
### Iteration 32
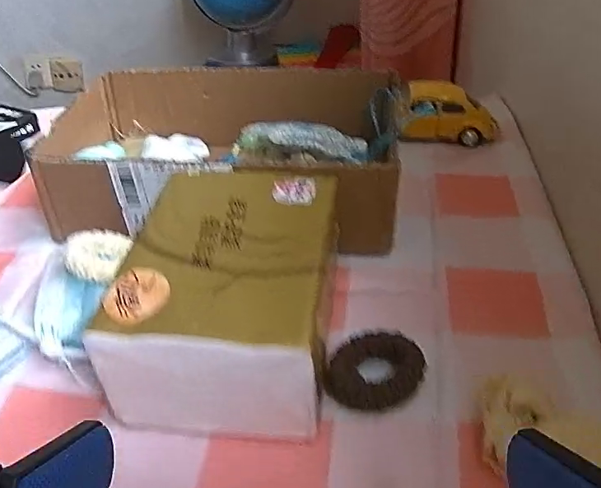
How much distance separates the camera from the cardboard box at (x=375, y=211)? approx. 34.4 centimetres
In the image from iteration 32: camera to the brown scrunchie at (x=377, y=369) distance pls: approx. 28.7 centimetres

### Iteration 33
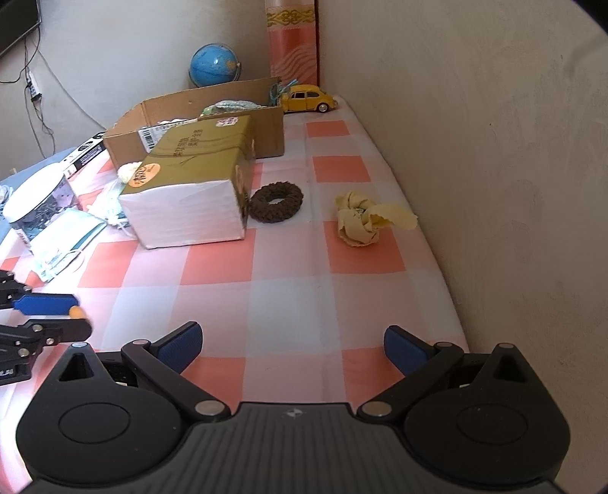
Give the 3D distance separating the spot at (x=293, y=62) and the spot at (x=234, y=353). approx. 84.9 centimetres
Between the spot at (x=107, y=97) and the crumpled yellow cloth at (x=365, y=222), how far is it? approx. 150.3 centimetres
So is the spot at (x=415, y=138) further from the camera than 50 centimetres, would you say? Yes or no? no
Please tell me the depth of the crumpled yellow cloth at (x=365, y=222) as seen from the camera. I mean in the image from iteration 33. approx. 19.7 centimetres
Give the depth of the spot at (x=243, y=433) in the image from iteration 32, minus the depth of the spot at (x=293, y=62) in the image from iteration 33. -44.6 centimetres
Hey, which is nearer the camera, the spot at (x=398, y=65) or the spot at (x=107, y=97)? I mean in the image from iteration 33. the spot at (x=398, y=65)
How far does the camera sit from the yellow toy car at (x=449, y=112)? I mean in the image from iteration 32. approx. 47.3 centimetres
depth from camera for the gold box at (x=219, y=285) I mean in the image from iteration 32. approx. 25.3 centimetres
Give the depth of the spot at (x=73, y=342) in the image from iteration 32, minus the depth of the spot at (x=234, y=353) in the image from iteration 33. 13.5 centimetres
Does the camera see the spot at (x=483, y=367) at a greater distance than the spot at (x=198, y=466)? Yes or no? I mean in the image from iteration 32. yes
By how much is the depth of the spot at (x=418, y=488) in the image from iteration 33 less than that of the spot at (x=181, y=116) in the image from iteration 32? 43.1 centimetres
